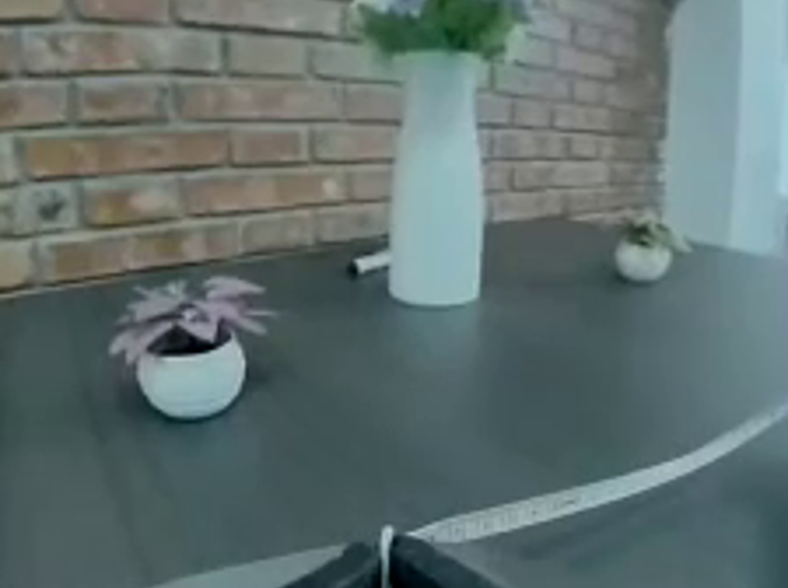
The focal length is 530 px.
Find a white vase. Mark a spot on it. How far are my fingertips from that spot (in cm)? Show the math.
Where the fingertips would meet: at (400, 524), depth ≈ 11.0 cm
White vase: at (439, 152), depth ≈ 47.2 cm
Ahead = object depth − fingertip depth = 47.2 − 11.0 = 36.2 cm
Right of the fingertips ≈ 6.1 cm
Down from the fingertips ≈ -17.2 cm
Straight-line distance = √(ahead² + right² + down²) = √(36.2² + 6.1² + (-17.2)²) = 40.5 cm
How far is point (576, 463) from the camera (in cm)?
25.0
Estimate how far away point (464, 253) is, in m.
0.498
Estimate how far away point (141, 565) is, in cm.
18.3
